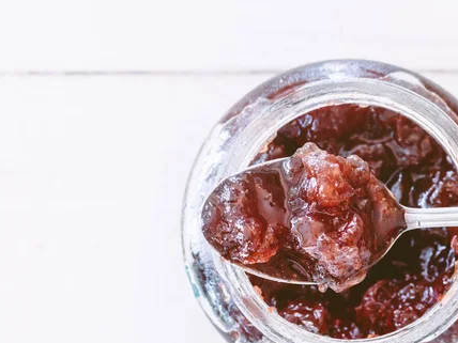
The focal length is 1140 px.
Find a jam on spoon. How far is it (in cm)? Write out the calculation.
Pixel: (305, 218)
Edge pixels: (202, 218), (403, 220)
Span in the image = √((403 - 202)² + (220 - 218)²) = 201 px
Actual span ≈ 4.2 cm
Depth = focal length · actual span / span in the image = 1140 · 4.2 / 201 = 23.8 cm
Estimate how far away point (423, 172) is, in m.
0.265
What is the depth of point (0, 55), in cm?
31.5
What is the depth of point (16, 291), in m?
0.317
